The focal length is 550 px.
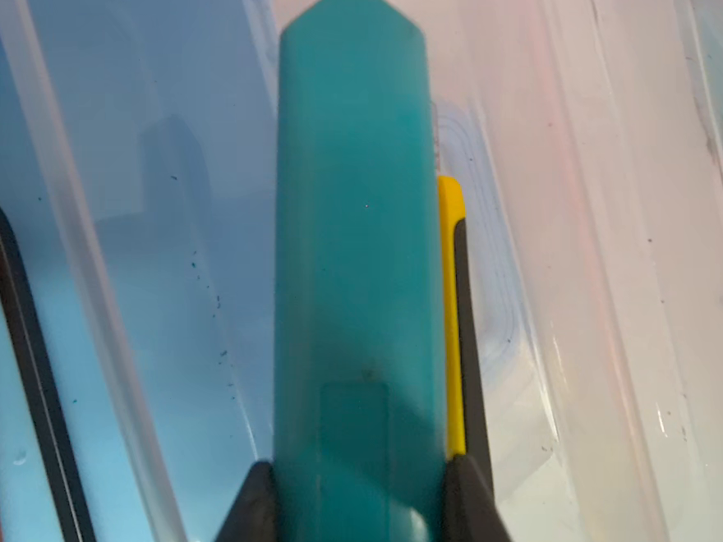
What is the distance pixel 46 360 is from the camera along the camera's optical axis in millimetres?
167

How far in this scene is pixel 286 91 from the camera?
83 millimetres

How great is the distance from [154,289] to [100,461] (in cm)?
5.1

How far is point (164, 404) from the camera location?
192 mm

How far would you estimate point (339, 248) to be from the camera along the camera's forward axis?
0.082m

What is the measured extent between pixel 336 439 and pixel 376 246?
26 millimetres

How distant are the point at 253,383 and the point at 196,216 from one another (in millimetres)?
61

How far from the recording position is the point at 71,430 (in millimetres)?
176

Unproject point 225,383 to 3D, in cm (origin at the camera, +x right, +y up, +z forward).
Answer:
(-4.9, -3.6, 20.4)

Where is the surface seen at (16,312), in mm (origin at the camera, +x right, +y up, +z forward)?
(-100, -10, 160)

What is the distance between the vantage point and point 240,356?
0.206 metres

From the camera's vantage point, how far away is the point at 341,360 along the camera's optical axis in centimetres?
8.1

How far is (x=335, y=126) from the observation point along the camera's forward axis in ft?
0.271

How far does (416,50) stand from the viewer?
0.280 feet

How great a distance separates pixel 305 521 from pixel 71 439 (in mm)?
126

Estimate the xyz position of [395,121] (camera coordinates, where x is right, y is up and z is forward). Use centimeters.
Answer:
(0.5, 2.2, 8.3)

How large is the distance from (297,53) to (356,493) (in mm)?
61

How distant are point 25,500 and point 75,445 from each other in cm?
1.8
